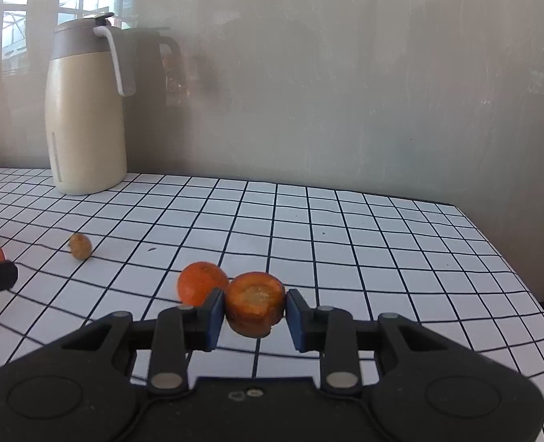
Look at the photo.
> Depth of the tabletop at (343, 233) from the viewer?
37.0cm.
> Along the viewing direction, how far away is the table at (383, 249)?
34.3cm.
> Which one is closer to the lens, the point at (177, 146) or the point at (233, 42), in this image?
The point at (233, 42).
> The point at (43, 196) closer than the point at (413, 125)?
Yep.
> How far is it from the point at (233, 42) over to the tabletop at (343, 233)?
34.6cm.
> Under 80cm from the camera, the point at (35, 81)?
Yep.
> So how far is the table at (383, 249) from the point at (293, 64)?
31.7cm.
